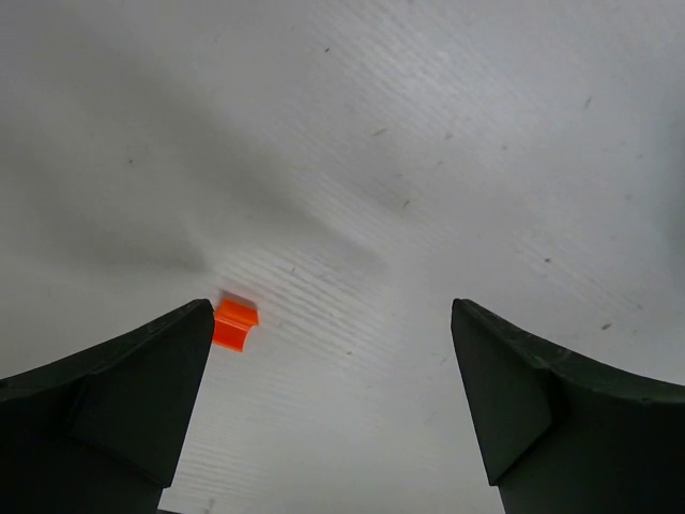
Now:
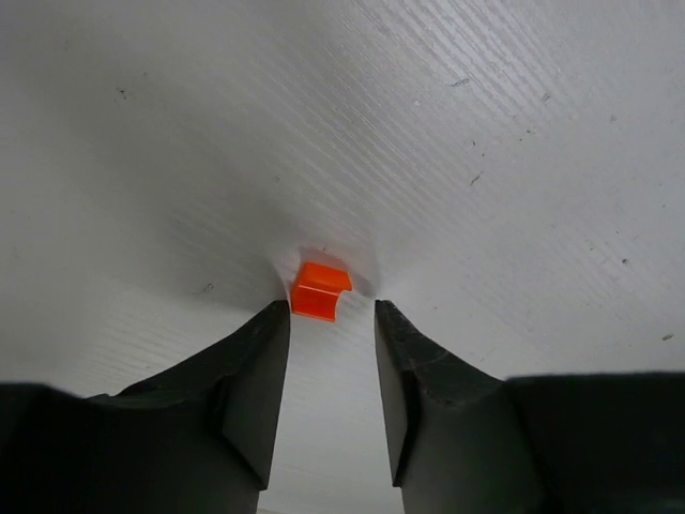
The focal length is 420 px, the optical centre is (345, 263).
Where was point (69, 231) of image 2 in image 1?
[94, 270]
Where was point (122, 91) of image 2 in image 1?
[134, 162]
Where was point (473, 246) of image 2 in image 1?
[416, 258]
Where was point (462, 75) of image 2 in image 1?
[381, 127]
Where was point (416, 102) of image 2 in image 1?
[350, 150]
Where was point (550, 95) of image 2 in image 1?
[451, 135]
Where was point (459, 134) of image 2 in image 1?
[387, 170]
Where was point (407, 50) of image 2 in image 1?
[337, 115]
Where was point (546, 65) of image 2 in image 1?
[443, 115]
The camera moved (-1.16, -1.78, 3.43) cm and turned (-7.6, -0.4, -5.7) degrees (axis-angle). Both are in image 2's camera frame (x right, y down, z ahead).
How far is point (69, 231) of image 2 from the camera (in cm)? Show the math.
Match in image 1: (94, 270)
Lens distortion: small
Corrected for the turn = (94, 270) rotated by (7.6, 0.4, 5.7) degrees = (99, 189)
Disparity in y = 189 - 231 = -42 px
Pixels from centre = 189 - 263 = -74 px
Depth = (focal length * move down - pixels from centre * move ahead) / disparity = (420 * (-1.78) - (-74) * 3.43) / (-42) = (-747.6 - (-253.82)) / (-42) = -493.78 / (-42) = 11.8 cm
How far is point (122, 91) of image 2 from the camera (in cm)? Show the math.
Match in image 1: (134, 162)
Lens distortion: small
Corrected for the turn = (134, 162) rotated by (7.6, 0.4, 5.7) degrees = (142, 80)
Disparity in x = 142 - 122 = 20 px
Pixels from centre = 142 - 345 = -203 px
Depth = (focal length * move right - pixels from centre * move ahead) / disparity = (420 * (-1.16) - (-203) * 3.43) / 20 = (-487.2 - (-696.29)) / 20 = 209.09 / 20 = 10.5 cm
